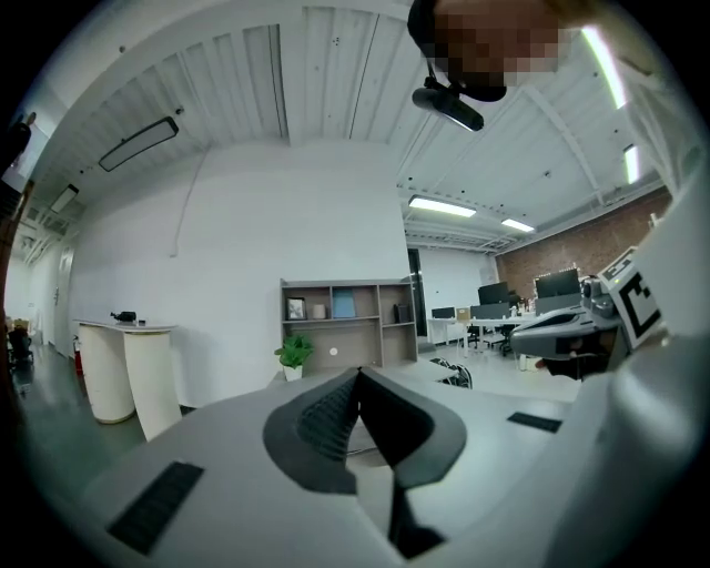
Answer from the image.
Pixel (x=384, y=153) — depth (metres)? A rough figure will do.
1.45 m
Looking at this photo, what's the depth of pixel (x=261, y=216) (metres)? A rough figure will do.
1.14 m
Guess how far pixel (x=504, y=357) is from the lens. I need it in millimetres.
2275 mm
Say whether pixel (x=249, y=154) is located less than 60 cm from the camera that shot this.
no
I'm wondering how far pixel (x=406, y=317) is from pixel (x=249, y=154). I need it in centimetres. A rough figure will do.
203 cm
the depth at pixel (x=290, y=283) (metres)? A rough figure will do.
1.04 m
